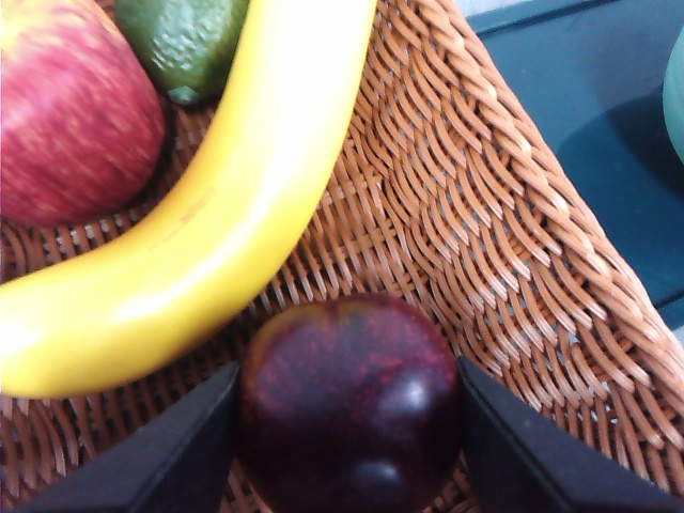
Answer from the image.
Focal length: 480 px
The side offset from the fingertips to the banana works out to 44 mm to the left.
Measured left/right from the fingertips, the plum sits 1 mm to the left.
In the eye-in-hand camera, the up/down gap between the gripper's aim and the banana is 32 mm up.
